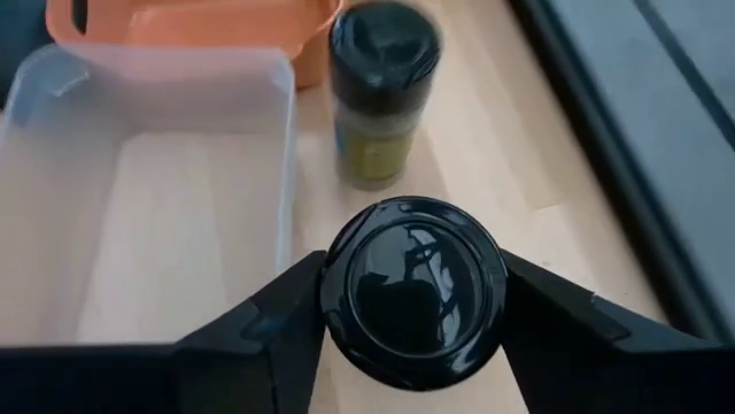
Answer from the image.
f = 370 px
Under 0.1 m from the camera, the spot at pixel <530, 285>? Yes.
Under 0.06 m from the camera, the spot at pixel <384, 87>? No.
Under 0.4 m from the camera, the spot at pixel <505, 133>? Yes.
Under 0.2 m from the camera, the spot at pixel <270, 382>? Yes.
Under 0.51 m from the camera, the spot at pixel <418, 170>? Yes.
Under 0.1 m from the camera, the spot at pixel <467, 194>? No.
